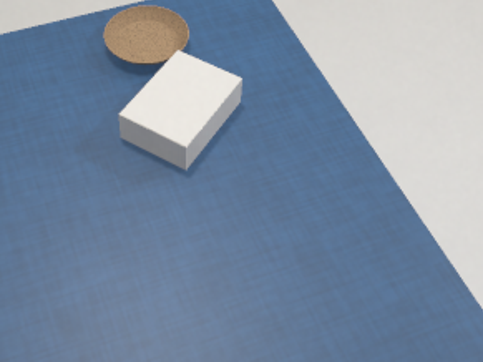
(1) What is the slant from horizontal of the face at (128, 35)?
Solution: ~2°
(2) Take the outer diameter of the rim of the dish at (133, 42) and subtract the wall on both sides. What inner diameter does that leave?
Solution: ~9 cm
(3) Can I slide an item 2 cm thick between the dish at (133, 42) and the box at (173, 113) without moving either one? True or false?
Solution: false
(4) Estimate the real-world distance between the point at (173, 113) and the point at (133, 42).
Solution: ~14 cm
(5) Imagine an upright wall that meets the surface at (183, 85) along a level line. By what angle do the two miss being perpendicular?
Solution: ~0°
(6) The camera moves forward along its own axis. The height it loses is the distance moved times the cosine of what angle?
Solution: ~37°
